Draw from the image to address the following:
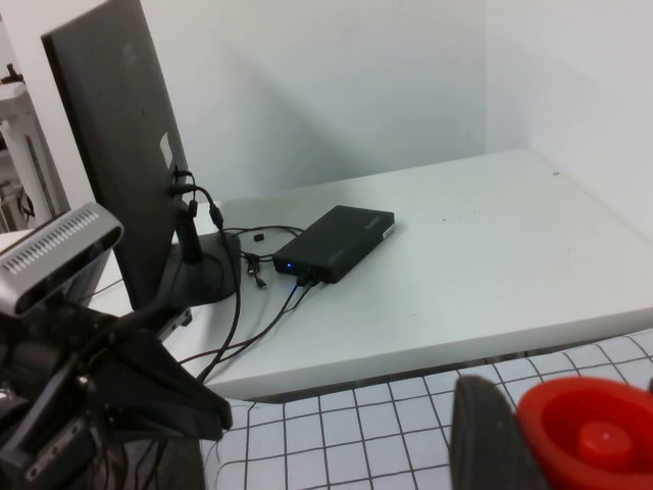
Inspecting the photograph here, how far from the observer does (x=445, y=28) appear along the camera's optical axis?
126.4 cm

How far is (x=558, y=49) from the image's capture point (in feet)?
3.318

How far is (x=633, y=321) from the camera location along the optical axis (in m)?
0.733

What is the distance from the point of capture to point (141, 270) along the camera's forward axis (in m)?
0.725

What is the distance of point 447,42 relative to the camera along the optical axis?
128.3cm

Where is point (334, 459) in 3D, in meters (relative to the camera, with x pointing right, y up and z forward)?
(0.014, -0.190, 0.566)

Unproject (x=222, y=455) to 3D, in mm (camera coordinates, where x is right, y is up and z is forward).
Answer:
(-91, -194, 591)

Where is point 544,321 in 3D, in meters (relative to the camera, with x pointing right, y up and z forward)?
(0.267, -0.081, 0.734)

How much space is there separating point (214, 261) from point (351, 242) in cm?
23.0

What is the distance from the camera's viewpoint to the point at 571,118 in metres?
1.013

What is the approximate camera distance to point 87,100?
23.79 inches

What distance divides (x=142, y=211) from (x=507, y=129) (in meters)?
0.819

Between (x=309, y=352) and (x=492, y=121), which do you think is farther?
(x=492, y=121)

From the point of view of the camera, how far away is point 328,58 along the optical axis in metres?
1.286

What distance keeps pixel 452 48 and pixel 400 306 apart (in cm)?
71.6

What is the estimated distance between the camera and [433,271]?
2.866 feet

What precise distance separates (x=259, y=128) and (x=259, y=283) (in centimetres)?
55.8

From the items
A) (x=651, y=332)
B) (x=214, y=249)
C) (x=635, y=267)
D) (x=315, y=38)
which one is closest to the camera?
(x=651, y=332)

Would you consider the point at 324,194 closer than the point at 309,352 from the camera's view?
No

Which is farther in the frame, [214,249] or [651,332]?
[214,249]

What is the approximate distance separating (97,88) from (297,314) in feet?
1.211

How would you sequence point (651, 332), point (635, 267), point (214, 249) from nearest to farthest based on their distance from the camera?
point (651, 332), point (635, 267), point (214, 249)

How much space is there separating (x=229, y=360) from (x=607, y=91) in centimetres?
65.6
